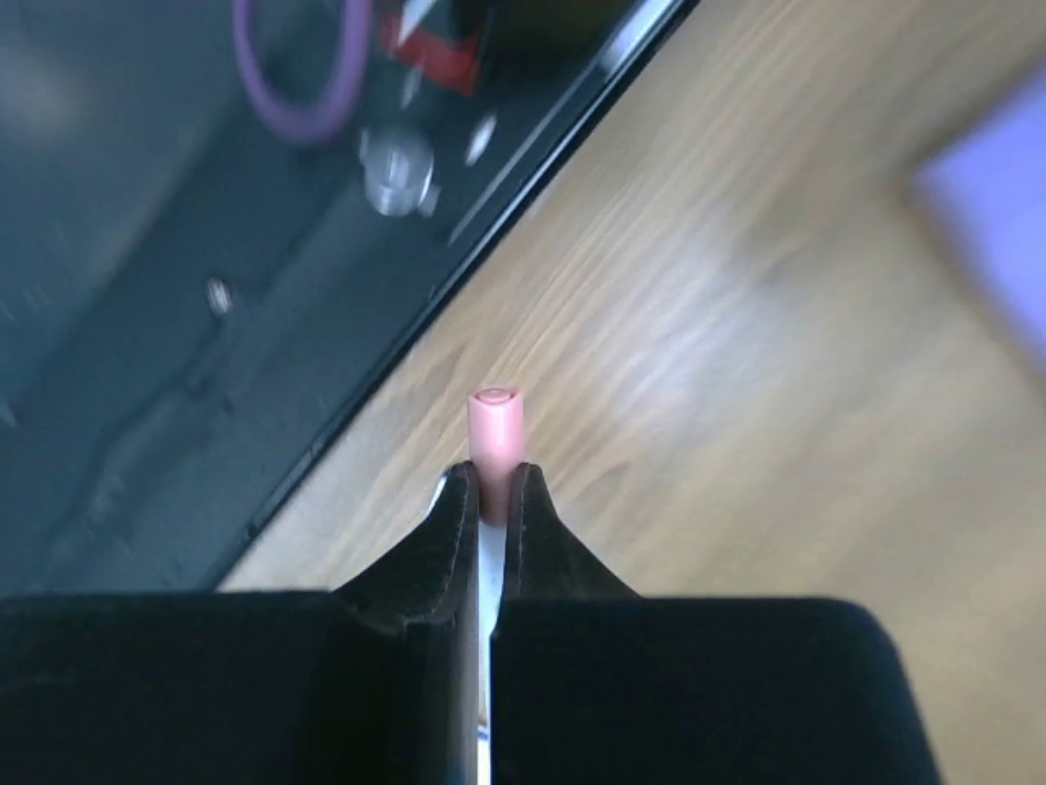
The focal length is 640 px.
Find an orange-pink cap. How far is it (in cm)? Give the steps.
Pixel: (496, 408)
Edges: (471, 455), (523, 455)
Apparent size = 523 - 471 = 52 px
Actual size ~ 1.1 cm
Depth = focal length * actual size / apparent size = 640 * 1.1 / 52 = 13.5 cm
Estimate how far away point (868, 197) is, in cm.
28.4
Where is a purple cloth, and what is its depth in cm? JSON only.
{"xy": [986, 183], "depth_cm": 25.6}
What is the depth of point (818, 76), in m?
0.280
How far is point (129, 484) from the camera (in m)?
0.305
